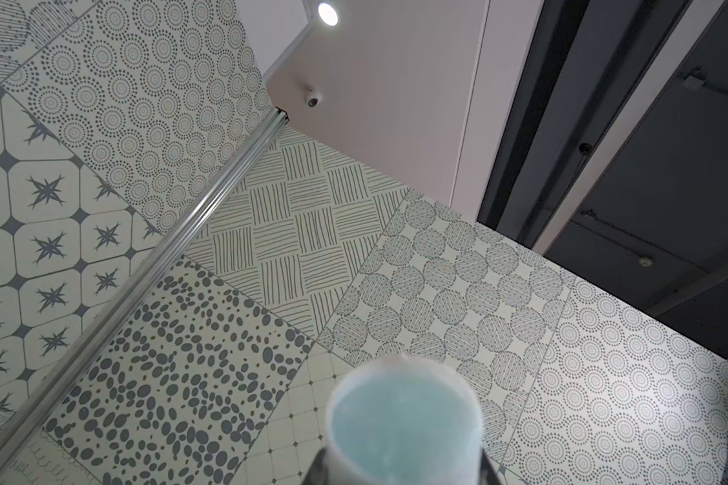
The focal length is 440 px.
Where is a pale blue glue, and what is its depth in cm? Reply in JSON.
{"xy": [401, 424], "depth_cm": 6.6}
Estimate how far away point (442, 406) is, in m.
0.068
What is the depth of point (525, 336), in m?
0.784
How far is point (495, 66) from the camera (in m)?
2.277
